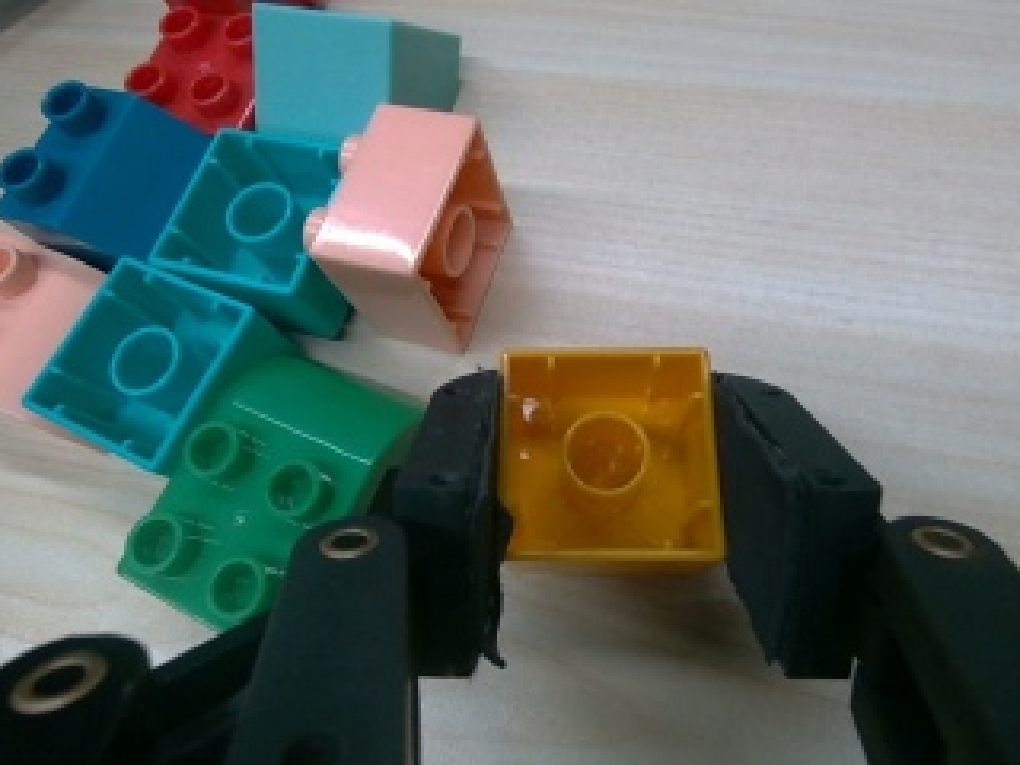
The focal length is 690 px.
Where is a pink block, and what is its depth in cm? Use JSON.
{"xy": [406, 240], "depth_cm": 11.0}
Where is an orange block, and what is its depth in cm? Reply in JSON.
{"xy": [584, 406], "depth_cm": 10.5}
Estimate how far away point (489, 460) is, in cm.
8.4
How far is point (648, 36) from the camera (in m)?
0.160
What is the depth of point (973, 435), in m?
0.118
